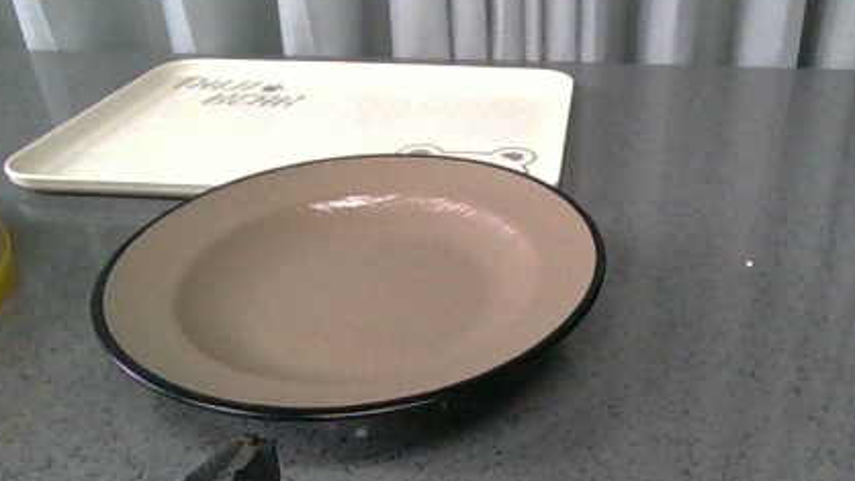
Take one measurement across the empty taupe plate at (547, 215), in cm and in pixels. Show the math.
True size ~ 21.6 cm
Edges: (92, 299), (603, 277)
Apparent size = sqrt((603 - 92)**2 + (299 - 277)**2) = 511 px
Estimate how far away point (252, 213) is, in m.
0.427
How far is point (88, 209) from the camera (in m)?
0.525
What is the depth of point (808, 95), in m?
0.721
